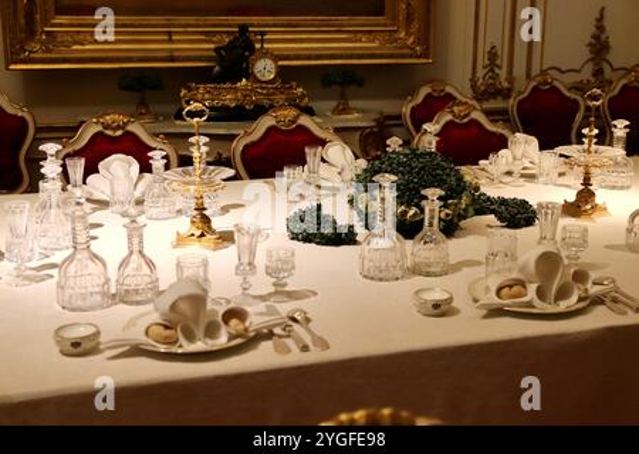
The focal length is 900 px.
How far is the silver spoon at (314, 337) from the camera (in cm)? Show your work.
Edge pixels: (293, 309), (323, 350)
True size across the view: about 7.8 cm
Size in the image = sqrt((323 - 293)^2 + (350 - 309)^2) = 51 px
Distance = focal length * true size / size in the image = 900 * 7.8 / 51 = 137.6 cm
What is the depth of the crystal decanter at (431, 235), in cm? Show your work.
Edge pixels: (430, 187), (430, 276)
True size across the view: about 16.2 cm
Size in the image = 276 - 187 = 89 px
Distance = focal length * true size / size in the image = 900 * 16.2 / 89 = 163.8 cm
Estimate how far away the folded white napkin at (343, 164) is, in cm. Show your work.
Edge pixels: (320, 164), (367, 164)
True size across the view: about 12.2 cm
Size in the image = 367 - 320 = 47 px
Distance = focal length * true size / size in the image = 900 * 12.2 / 47 = 233.6 cm
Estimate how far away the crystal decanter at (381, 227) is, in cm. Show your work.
Edge pixels: (384, 173), (383, 281)
True size across the view: about 19.3 cm
Size in the image = sqrt((384 - 383)^2 + (281 - 173)^2) = 108 px
Distance = focal length * true size / size in the image = 900 * 19.3 / 108 = 160.8 cm
